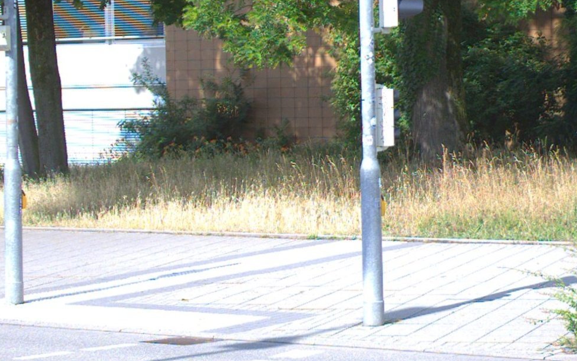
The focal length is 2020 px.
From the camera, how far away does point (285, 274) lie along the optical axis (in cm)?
1981

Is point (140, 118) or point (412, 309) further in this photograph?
point (140, 118)

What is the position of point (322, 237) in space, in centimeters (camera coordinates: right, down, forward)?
(39, 65, 2345)

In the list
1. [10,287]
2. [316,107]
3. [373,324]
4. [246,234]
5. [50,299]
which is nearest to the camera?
[373,324]

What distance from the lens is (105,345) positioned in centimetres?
1541

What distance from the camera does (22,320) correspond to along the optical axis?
57.2ft

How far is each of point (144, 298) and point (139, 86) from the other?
24539 millimetres

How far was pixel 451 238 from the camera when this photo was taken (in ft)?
73.8

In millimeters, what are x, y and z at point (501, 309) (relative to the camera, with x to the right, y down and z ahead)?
(1753, 1050, 16553)

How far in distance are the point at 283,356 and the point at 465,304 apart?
306 cm

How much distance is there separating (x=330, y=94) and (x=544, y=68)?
21.2 feet

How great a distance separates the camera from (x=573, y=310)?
16333 mm

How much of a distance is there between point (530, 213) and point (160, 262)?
4283 mm

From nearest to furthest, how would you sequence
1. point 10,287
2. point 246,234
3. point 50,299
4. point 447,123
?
1. point 50,299
2. point 10,287
3. point 246,234
4. point 447,123

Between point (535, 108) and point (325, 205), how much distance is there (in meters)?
12.1

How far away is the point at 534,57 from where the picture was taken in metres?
38.0

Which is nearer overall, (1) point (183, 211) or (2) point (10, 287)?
(2) point (10, 287)

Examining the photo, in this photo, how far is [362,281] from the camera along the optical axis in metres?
18.9

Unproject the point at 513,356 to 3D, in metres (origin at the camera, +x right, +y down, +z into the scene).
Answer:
(1.57, 1.22, 14.06)

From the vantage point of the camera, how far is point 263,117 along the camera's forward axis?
135 feet

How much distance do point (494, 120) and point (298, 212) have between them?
11.9m

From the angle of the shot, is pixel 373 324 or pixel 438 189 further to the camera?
pixel 438 189

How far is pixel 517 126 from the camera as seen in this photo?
120 feet
